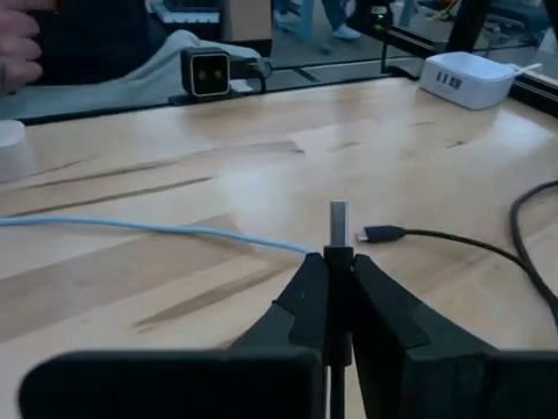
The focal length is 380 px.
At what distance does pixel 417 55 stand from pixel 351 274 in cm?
67.0

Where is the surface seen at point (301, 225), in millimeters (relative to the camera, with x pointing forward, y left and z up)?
(276, -17, -11)

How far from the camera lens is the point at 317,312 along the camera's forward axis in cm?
7.0

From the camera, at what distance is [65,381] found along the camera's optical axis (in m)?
0.036

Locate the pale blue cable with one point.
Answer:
[107, 222]

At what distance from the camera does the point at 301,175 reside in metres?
0.328

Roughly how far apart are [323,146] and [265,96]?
0.125 m

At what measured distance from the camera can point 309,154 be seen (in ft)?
1.170

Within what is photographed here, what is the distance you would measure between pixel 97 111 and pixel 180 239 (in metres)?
0.214

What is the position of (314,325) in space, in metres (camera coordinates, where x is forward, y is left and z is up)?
(0.066, -0.006, -0.020)

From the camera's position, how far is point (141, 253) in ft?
0.786

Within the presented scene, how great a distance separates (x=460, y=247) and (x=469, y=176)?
111 millimetres

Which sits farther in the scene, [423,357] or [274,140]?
[274,140]

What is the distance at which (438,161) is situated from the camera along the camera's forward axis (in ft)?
1.212

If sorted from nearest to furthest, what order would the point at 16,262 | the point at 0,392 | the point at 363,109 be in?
the point at 0,392 → the point at 16,262 → the point at 363,109

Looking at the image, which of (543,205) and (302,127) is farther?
(302,127)

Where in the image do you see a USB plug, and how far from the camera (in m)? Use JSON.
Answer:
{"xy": [337, 224], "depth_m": 0.104}

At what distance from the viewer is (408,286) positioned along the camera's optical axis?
238mm

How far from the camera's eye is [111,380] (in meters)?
0.036
